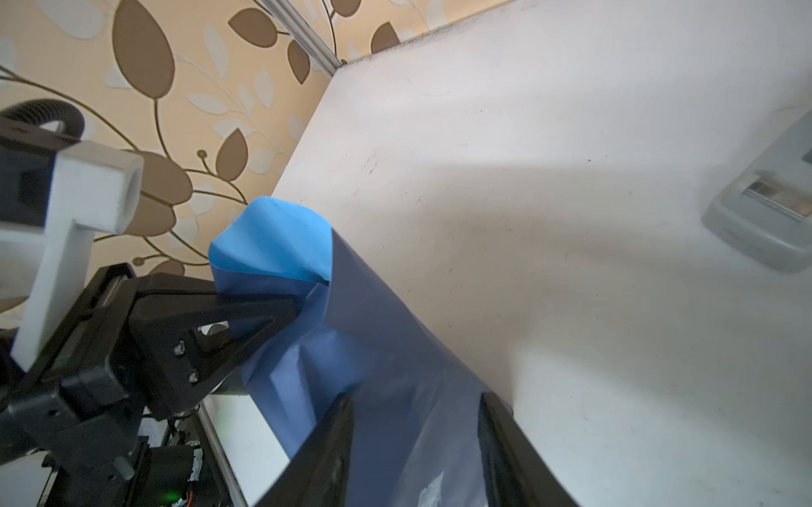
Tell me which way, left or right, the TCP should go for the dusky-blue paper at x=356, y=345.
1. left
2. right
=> 1
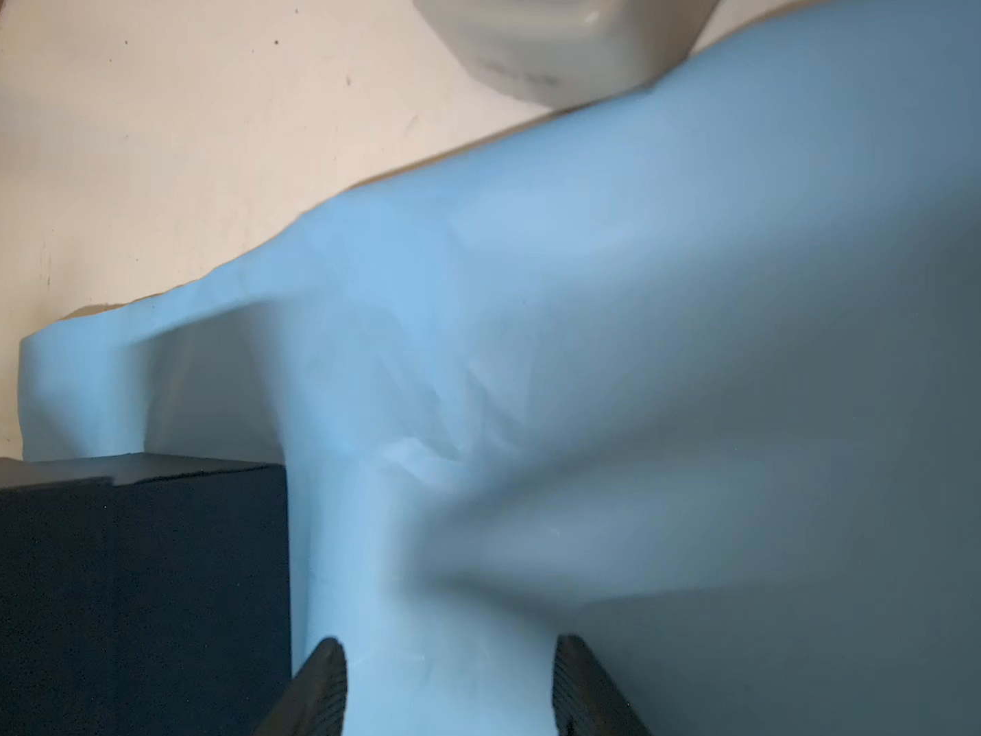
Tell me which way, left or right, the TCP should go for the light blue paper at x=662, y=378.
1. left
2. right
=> 2
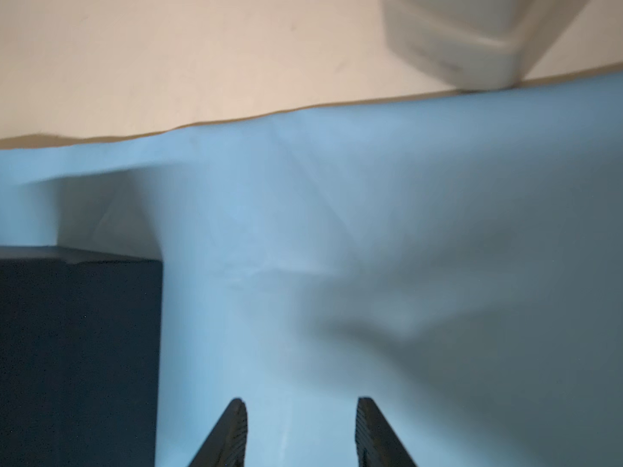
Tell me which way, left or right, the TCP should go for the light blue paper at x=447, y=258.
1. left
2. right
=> 2
